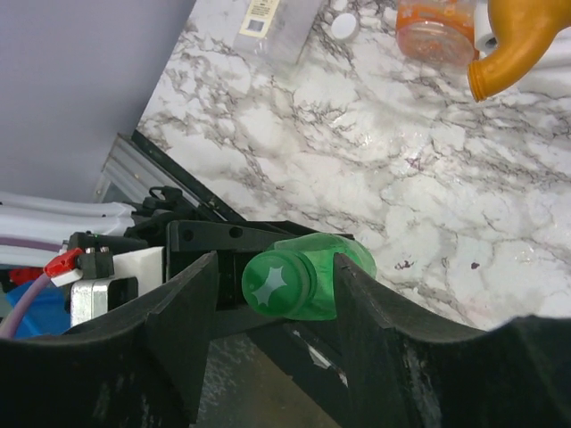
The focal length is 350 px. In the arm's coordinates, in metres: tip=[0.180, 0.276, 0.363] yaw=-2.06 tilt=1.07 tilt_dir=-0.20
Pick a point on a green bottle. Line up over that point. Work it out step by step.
Green bottle: pixel (288, 280)
Where the gripper would land: (283, 262)
Gap right in the image ≈ 0.003 m
Gap up in the image ≈ -0.008 m
Image right, in the arm's axes = (cos(yaw), sin(yaw)) = (cos(-2.06), sin(-2.06)) = (-0.470, -0.883)
Image up, in the arm's axes = (-sin(yaw), cos(yaw)) = (0.883, -0.470)
Move = gap right × image right + gap up × image up = 0.003 × (-0.470, -0.883) + (-0.008) × (0.883, -0.470) = (-0.008, 0.001) m
Goal = tip + move = (0.180, 0.276) + (-0.008, 0.001) = (0.172, 0.277) m
Length of the move = √((-0.008)² + 0.001²) = 0.008 m
Lined up already (within 0.02 m)? 0.008 < 0.02, so yes
